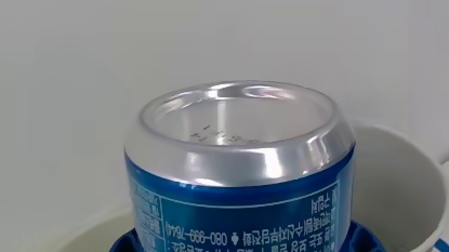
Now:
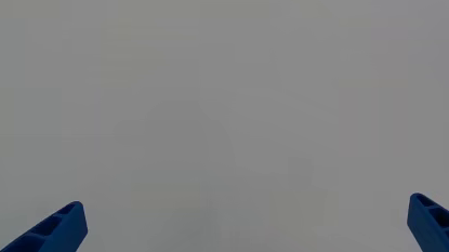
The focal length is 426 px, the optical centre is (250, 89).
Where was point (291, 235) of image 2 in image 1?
[353, 56]
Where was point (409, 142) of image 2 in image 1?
[429, 9]
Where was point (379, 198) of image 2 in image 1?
[406, 43]
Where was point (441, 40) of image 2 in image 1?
out of view
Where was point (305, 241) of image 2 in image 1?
[360, 62]
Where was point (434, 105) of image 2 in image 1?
out of view
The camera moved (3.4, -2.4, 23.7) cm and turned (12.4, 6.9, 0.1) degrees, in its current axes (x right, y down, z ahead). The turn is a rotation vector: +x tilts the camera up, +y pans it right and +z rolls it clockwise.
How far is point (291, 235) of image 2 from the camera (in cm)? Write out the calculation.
Match in image 1: (353, 56)
Lens distortion: small
Without the rotation = (353, 56) rotated by (-12.4, -6.9, -0.1) degrees = (300, 148)
Shift in y = 148 − 235 = -87 px
Pixels from centre = 148 − 89 = 59 px
Depth = (focal length × move down − pixels from centre × move ahead) / shift = (426 × (-2.4) − 59 × 23.7) / (-87) = (-1022.4 − 1398.3) / (-87) = -2420.7 / (-87) = 27.8 cm
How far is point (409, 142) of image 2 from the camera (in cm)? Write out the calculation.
Match in image 1: (429, 9)
Lens distortion: small
Without the rotation = (429, 9) rotated by (-12.4, -6.9, -0.1) degrees = (369, 103)
Shift in x = 369 − 409 = -40 px
Pixels from centre = 369 − 250 = 119 px
Depth = (focal length × move right − pixels from centre × move ahead) / shift = (426 × 3.4 − 119 × 23.7) / (-40) = (1448.4 − 2820.3) / (-40) = -1371.9 / (-40) = 34.3 cm
